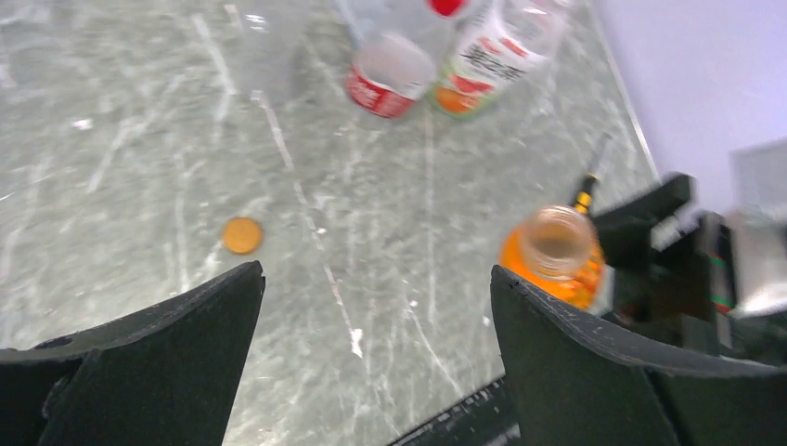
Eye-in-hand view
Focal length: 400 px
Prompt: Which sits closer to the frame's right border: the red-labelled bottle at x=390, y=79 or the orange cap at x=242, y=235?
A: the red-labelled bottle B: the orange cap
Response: A

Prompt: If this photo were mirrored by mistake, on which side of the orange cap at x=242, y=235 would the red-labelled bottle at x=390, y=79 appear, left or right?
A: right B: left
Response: B

